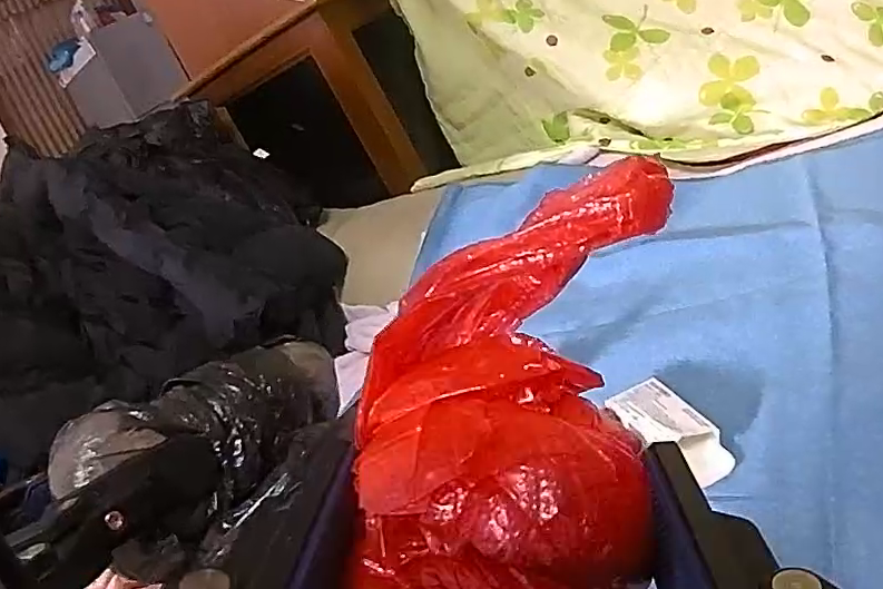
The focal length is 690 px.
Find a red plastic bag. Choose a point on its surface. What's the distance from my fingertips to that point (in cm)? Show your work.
Where the fingertips would meet: pixel (496, 459), depth: about 12.9 cm
Red plastic bag: pixel (491, 558), depth: about 9.9 cm
Ahead = object depth - fingertip depth = 9.9 - 12.9 = -3.0 cm
Right of the fingertips: about -0.1 cm
Down from the fingertips: about 0.8 cm
Straight-line distance = sqrt(ahead^2 + right^2 + down^2) = sqrt((-3.0)^2 + (-0.1)^2 + 0.8^2) = 3.1 cm
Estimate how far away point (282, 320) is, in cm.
84.5
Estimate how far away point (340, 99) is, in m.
1.18
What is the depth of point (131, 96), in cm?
353.6
